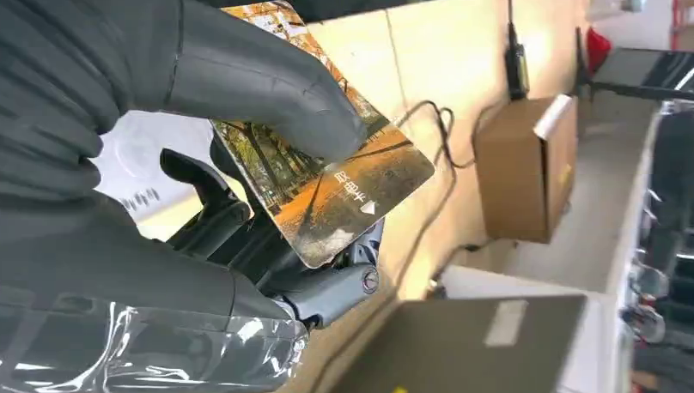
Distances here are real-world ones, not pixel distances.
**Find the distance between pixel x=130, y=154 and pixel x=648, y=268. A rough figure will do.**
Close to 72 cm.

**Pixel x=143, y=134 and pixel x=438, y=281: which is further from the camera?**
Pixel x=438, y=281, it's more distant.

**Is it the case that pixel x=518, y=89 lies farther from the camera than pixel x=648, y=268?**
yes

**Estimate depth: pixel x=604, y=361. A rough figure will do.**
Around 50 cm.

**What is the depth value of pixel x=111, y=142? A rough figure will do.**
25 cm or so.

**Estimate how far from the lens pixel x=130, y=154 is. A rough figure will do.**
Maybe 26 cm.

